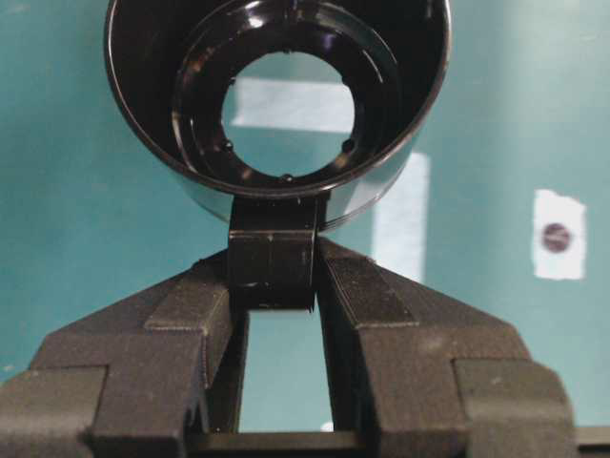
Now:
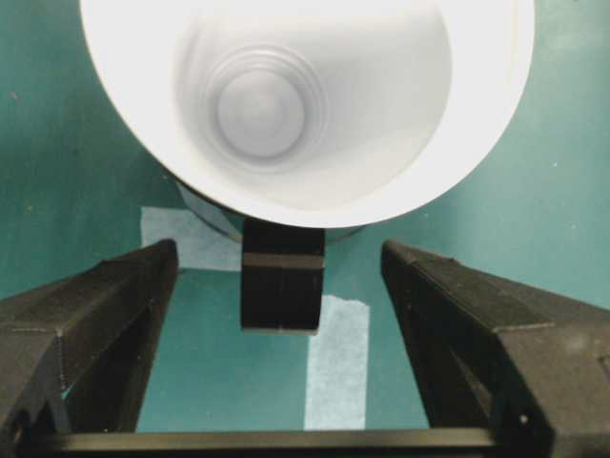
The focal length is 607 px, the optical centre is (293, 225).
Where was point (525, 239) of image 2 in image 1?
[562, 103]
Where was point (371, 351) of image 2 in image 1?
[429, 193]
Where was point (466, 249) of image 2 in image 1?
[511, 110]
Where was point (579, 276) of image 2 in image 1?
[607, 133]
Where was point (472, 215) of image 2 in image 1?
[517, 81]
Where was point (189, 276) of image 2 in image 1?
[279, 131]
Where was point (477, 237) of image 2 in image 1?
[521, 100]
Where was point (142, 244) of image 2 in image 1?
[240, 106]
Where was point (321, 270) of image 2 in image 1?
moved
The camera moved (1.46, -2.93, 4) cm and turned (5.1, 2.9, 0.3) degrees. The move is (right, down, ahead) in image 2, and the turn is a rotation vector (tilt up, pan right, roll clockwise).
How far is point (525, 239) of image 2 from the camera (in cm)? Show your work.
Match in image 1: (562, 103)
Lens distortion: small
Corrected for the turn = (562, 103) rotated by (-5.1, -2.9, -0.3) degrees = (522, 159)
Parallax in y = 159 - 239 = -80 px
Pixels from centre = 159 - 225 = -66 px
Depth = (focal length × move down - pixels from centre × move ahead) / parallax = (607 × (-2.93) - (-66) × 4) / (-80) = (-1778.51 - (-264)) / (-80) = -1514.51 / (-80) = 18.9 cm
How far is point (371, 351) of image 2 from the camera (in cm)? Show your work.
Match in image 1: (429, 193)
Lens distortion: small
Corrected for the turn = (429, 193) rotated by (-5.1, -2.9, -0.3) degrees = (397, 247)
Parallax in y = 247 - 351 = -104 px
Pixels from centre = 247 - 225 = 22 px
Depth = (focal length × move down - pixels from centre × move ahead) / parallax = (607 × (-2.93) - 22 × 4) / (-104) = (-1778.51 - 88) / (-104) = -1866.51 / (-104) = 17.9 cm
